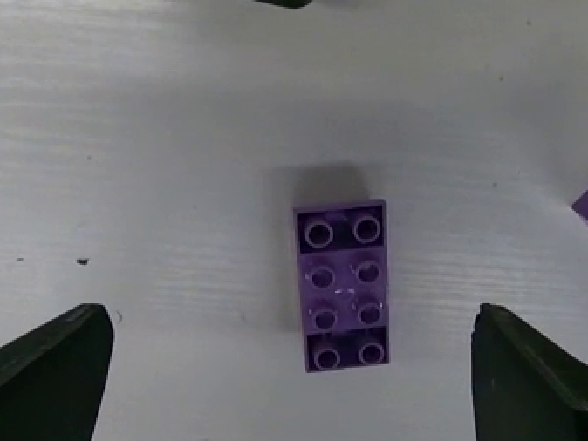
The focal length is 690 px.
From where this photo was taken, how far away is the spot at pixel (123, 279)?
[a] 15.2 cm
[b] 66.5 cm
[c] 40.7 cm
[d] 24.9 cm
[d]
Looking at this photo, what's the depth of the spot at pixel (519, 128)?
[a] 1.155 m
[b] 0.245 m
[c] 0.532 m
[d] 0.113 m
[b]
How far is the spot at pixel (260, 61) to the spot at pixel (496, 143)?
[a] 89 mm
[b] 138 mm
[a]
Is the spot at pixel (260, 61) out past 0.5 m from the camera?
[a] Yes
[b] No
[b]
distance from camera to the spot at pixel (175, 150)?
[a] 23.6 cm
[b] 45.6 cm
[a]
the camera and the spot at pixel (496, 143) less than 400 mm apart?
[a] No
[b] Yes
[b]
